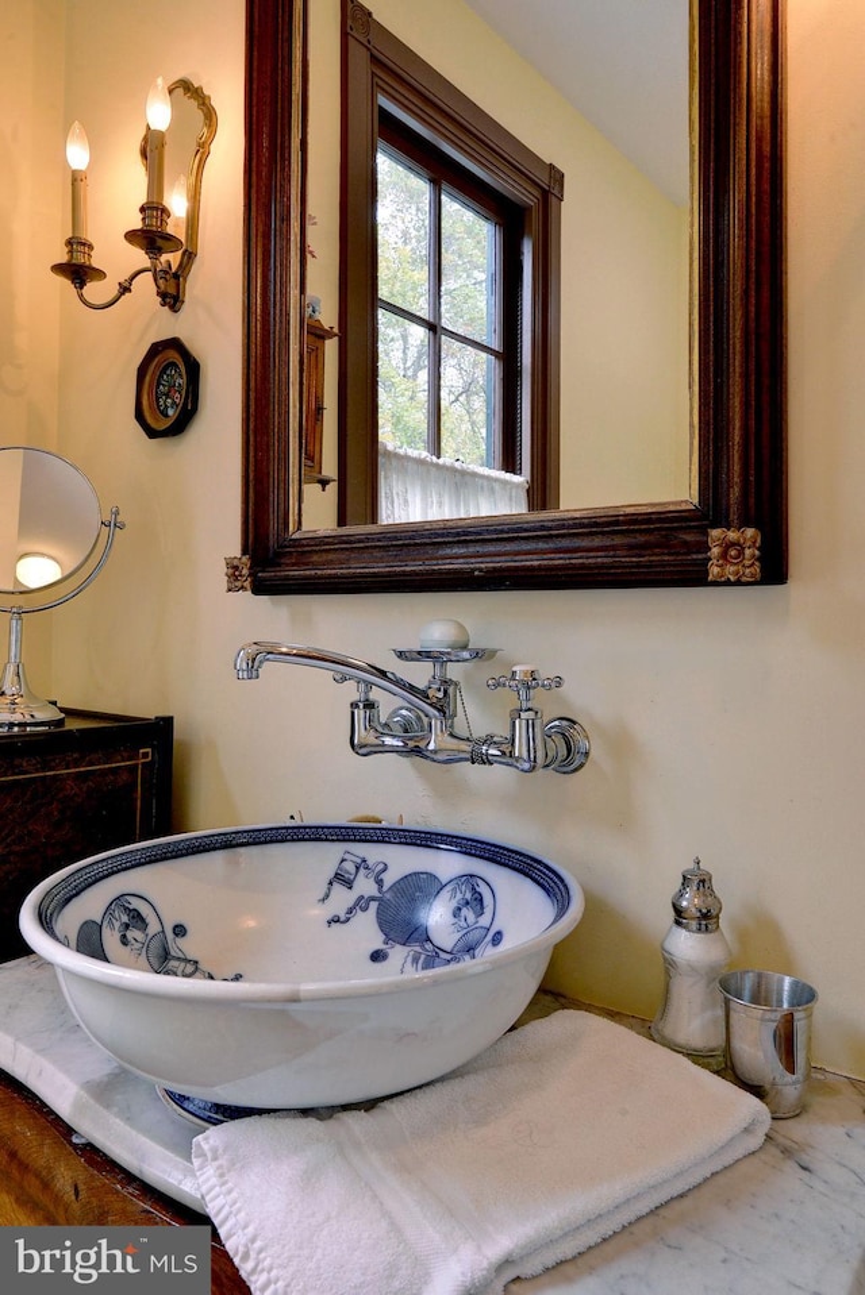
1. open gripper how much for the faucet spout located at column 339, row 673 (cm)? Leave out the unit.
2.2
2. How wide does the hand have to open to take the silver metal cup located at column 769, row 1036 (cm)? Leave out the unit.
6.1
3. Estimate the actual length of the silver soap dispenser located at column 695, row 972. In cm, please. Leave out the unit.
15.4
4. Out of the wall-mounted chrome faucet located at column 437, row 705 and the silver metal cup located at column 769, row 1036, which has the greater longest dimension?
wall-mounted chrome faucet
